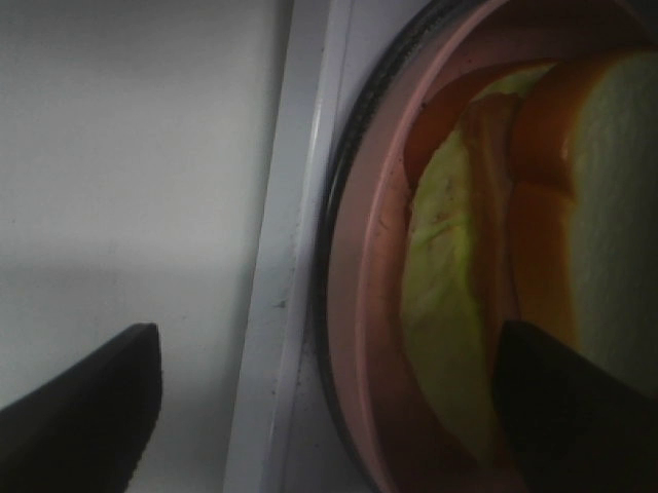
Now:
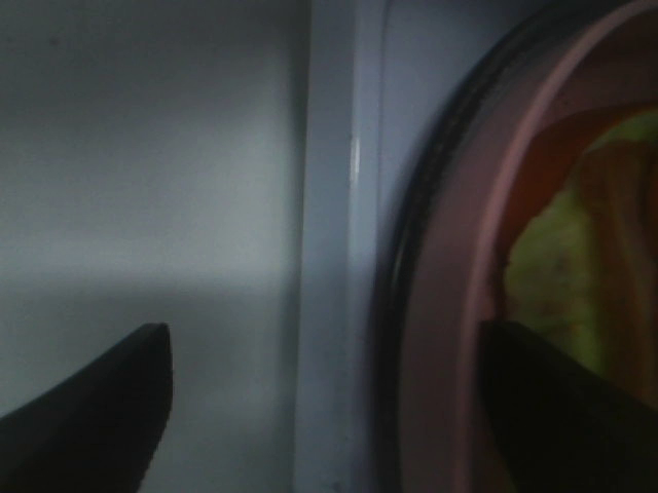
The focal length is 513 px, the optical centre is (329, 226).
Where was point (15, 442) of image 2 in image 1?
on the gripper
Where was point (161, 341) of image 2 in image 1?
on the gripper
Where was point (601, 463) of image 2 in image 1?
on the gripper
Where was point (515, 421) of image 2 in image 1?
on the gripper
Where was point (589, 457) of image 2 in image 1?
on the gripper
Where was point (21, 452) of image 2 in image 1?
on the gripper
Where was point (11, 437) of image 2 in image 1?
on the gripper
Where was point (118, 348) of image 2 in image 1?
on the gripper
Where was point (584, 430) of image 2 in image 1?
on the gripper
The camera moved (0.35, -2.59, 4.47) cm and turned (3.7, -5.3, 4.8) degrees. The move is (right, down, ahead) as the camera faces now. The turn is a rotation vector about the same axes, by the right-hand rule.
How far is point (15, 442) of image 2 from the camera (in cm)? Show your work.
Match in image 1: it moves with the camera, so can't triangulate
Depth by eye ≈ 7.1 cm
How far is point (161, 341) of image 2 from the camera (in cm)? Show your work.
Match in image 1: it moves with the camera, so can't triangulate
Depth by eye ≈ 11.1 cm
